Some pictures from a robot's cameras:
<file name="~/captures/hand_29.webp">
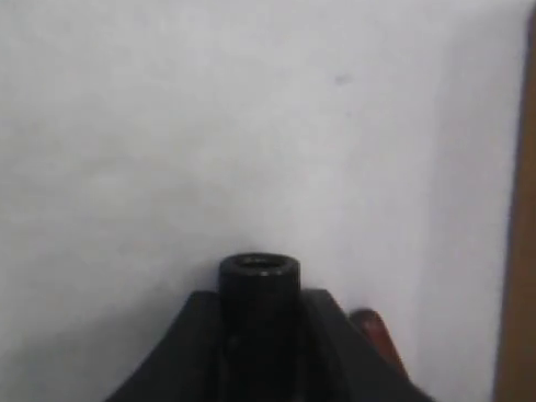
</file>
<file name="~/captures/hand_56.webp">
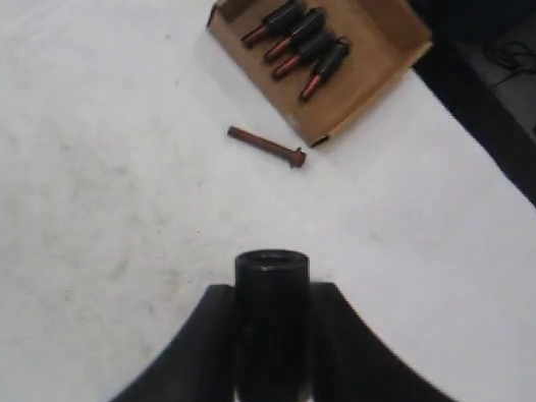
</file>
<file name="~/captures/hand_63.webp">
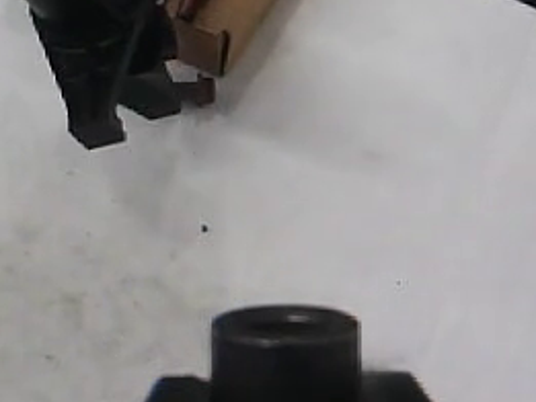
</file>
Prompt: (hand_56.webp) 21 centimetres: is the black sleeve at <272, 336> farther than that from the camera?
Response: No.

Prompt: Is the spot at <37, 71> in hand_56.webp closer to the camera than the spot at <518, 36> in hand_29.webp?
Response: No.

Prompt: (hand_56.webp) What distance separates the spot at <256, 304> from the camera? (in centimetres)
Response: About 10.9 centimetres.

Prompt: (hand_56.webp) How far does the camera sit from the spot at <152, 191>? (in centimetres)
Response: About 42.5 centimetres.

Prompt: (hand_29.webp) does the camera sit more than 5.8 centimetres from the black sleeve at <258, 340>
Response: Yes.

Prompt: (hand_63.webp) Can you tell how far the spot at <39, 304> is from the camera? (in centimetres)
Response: About 51.4 centimetres.

